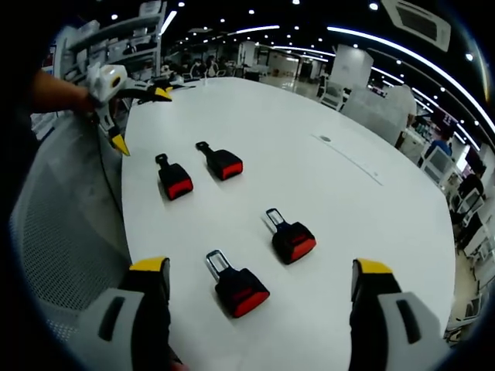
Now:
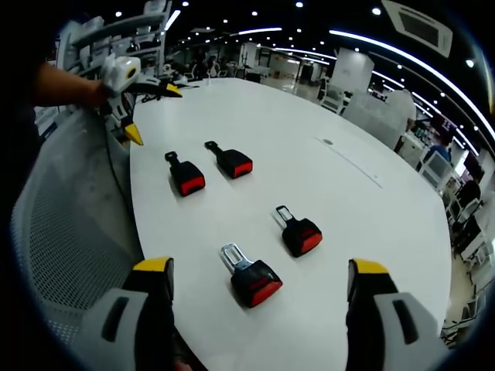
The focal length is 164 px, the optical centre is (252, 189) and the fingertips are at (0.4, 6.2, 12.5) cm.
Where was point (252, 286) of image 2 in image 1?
[237, 296]
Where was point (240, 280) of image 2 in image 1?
[224, 290]
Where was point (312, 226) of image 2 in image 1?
[304, 230]
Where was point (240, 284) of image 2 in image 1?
[224, 293]
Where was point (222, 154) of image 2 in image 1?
[212, 155]
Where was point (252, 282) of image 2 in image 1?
[236, 292]
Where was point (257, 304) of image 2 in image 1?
[242, 314]
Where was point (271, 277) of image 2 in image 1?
[256, 287]
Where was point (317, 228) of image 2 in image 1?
[310, 233]
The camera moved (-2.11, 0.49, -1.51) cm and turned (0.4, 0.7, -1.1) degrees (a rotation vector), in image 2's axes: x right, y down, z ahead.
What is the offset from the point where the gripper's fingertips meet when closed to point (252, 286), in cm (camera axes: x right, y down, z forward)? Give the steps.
Same point in image 1: (237, 296)
Lens distortion: too large to triangulate
Depth ≈ 16.1 cm
Right of the camera ≈ 0.0 cm
Down from the camera ≈ 10.9 cm
From the fingertips = (right, down, depth) − fingertips = (0.0, 10.9, 16.1) − (0.4, 6.2, 12.5) = (-0.4, 4.7, 3.6) cm
If I closed now, would that point be between the fingertips? no
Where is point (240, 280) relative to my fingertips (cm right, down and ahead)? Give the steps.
Same point in image 1: (224, 290)
Lens distortion: too large to triangulate
Depth ≈ 16.9 cm
Right of the camera ≈ -1.4 cm
Down from the camera ≈ 10.7 cm
From the fingertips = (right, down, depth) − fingertips = (-1.4, 10.7, 16.9) − (0.4, 6.2, 12.5) = (-1.8, 4.5, 4.4) cm
If I closed now, would that point be between the fingertips? no
